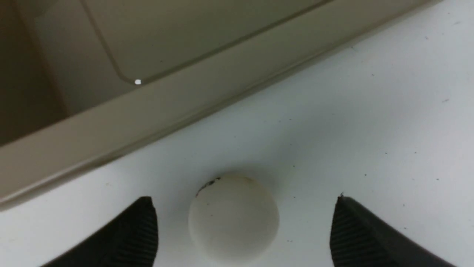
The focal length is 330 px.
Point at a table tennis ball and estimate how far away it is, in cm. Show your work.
Location: (234, 217)
Edge pixels: (198, 191), (267, 247)
Size in the image = √((267 - 198)² + (247 - 191)²) = 89 px
Physical size ≈ 4.2 cm
Depth = focal length × physical size / size in the image = 330 × 4.2 / 89 = 15.6 cm
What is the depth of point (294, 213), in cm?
16.9
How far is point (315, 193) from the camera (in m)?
0.173
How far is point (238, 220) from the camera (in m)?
0.157
